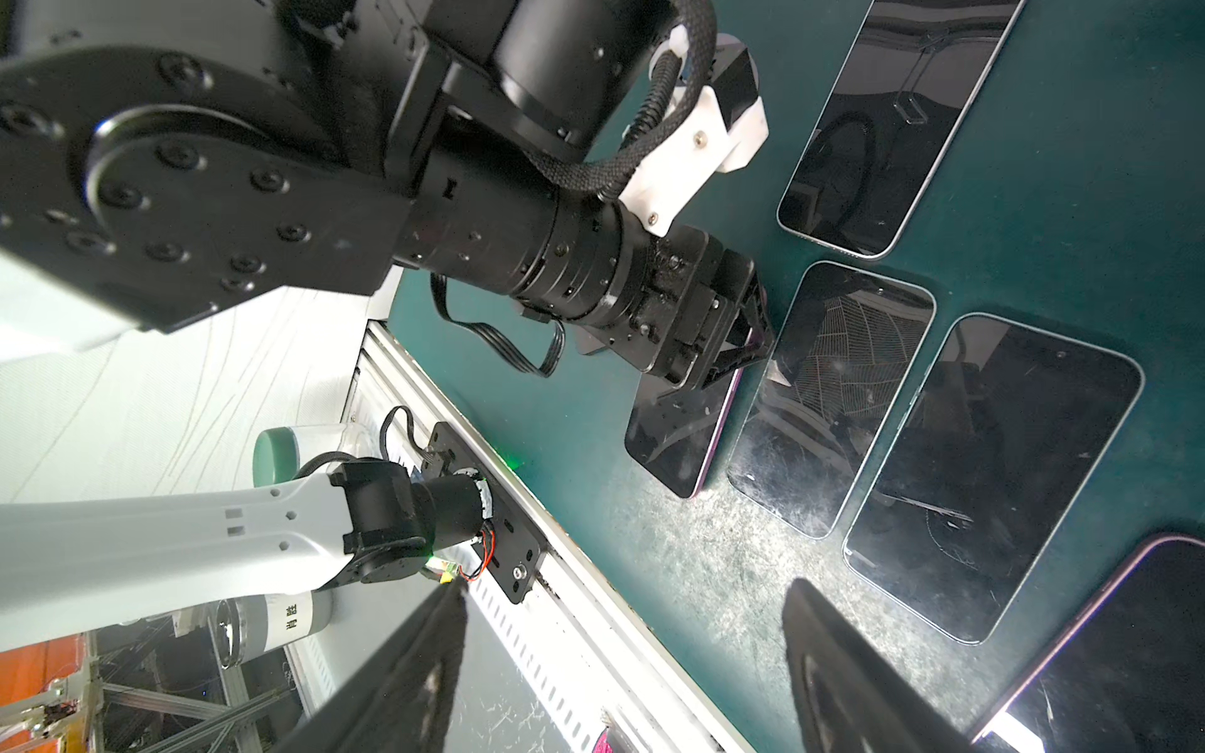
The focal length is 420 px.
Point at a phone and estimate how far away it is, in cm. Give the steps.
Position in the image: (926, 48)
Endpoints: (836, 80), (951, 138)
Span in pixels = √((951 - 836)² + (138 - 80)²) = 129 px
True span ≈ 7.3 cm
Depth = focal length · true span / span in pixels = 420 · 7.3 / 129 = 23.8 cm
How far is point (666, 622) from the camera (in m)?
0.311
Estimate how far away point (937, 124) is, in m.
0.226
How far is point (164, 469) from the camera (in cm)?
51.2
